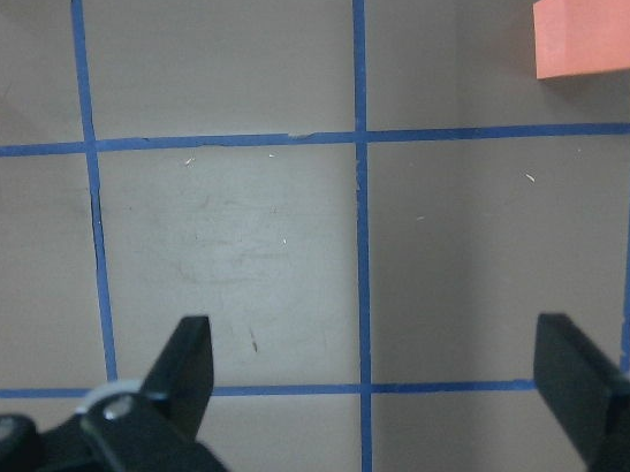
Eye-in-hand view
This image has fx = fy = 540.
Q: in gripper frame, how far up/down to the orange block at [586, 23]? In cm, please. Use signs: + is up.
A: 11.2
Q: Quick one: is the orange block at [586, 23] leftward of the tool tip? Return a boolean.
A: false
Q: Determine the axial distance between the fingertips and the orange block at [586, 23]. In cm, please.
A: 26.8
